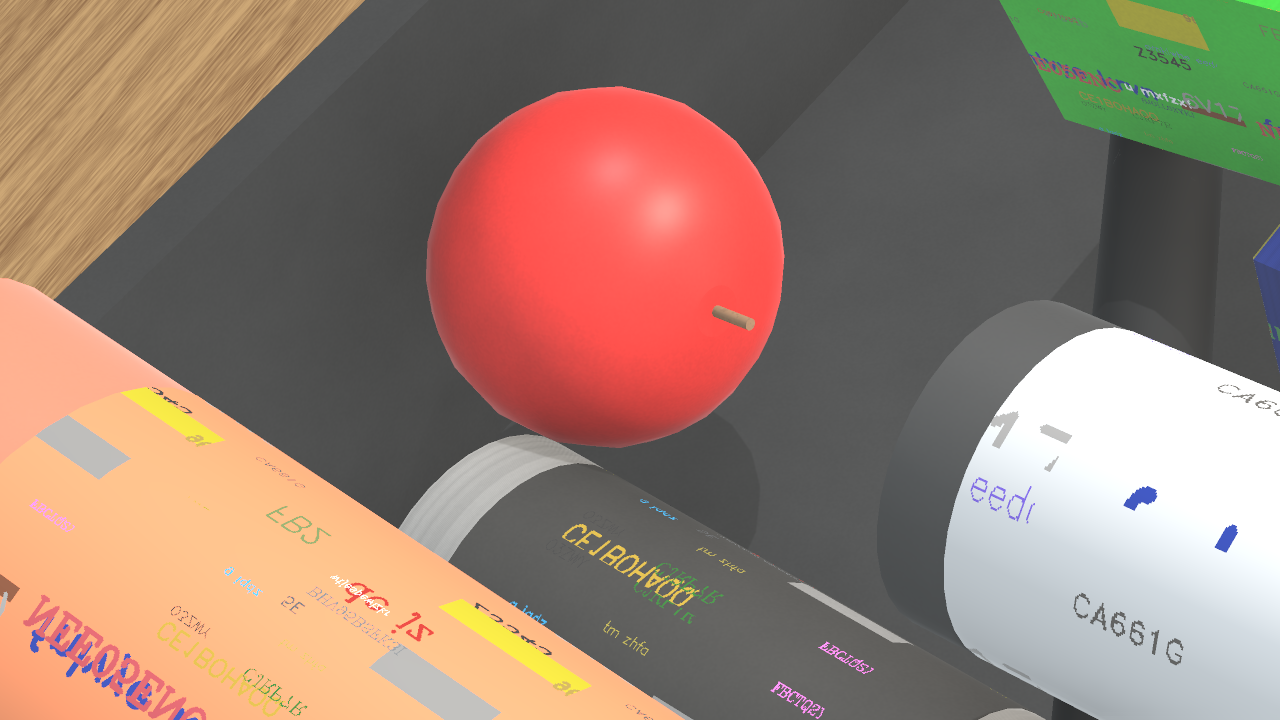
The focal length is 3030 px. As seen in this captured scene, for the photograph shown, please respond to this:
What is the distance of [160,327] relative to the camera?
612mm

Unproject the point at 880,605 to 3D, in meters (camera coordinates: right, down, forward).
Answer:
(0.052, 0.053, 0.651)

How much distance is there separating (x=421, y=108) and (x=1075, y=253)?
0.159 meters

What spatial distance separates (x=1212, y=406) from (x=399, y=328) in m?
0.231

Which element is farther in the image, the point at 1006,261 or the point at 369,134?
the point at 1006,261

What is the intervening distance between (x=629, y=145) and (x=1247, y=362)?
5.94 inches

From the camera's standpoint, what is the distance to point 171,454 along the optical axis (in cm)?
48.6

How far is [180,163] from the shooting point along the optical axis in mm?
1775

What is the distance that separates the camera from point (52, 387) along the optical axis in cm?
49.4

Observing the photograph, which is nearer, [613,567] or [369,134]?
[613,567]

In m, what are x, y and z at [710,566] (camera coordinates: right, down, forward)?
(0.014, 0.040, 0.592)

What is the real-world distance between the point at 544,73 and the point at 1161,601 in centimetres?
24.3

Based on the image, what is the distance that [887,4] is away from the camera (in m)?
0.757

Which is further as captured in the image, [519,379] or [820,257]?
[820,257]

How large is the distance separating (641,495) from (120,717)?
7.18 inches

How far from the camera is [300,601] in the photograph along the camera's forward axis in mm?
463

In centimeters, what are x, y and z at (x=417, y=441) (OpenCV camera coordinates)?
(-5.0, 1.8, 68.8)

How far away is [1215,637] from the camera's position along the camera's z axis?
0.467 m

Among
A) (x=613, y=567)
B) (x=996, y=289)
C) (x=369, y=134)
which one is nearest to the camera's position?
(x=613, y=567)

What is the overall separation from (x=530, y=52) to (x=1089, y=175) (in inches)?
5.52

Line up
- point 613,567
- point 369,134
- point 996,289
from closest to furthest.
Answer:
point 613,567, point 369,134, point 996,289

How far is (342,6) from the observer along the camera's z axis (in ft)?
5.988

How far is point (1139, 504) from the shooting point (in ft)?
1.571
